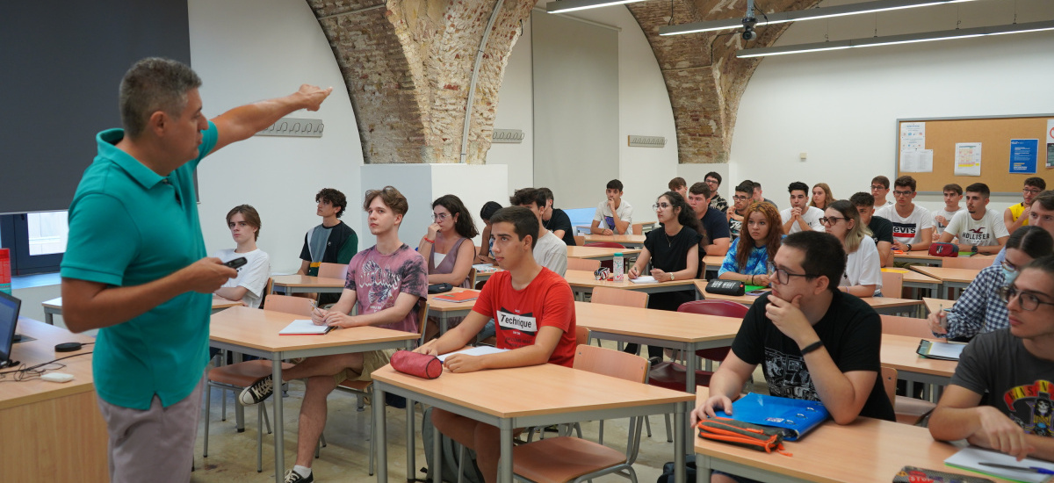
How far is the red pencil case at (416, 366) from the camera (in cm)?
294.5
